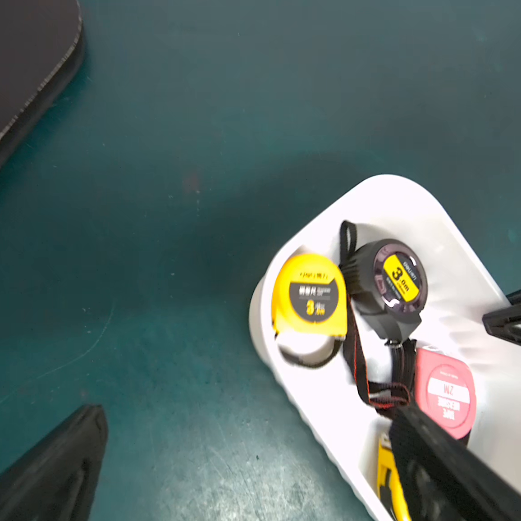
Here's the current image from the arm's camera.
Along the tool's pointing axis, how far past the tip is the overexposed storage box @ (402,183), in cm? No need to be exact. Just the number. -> 14
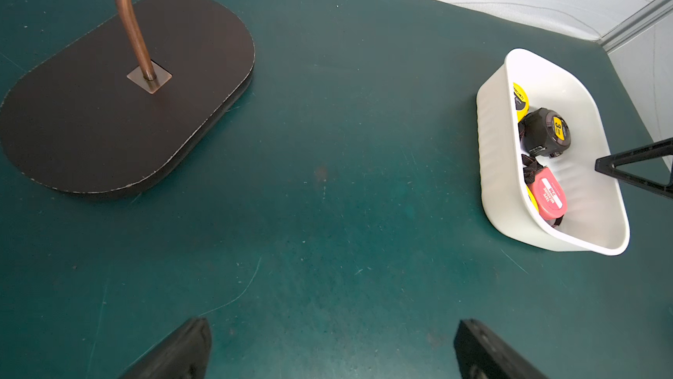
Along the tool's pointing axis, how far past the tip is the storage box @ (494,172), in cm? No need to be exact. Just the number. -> 22
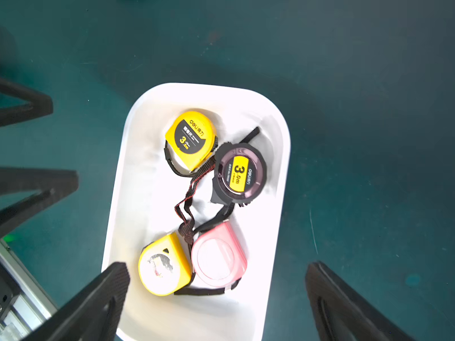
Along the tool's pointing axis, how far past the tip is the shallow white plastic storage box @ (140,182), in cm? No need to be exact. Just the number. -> 13
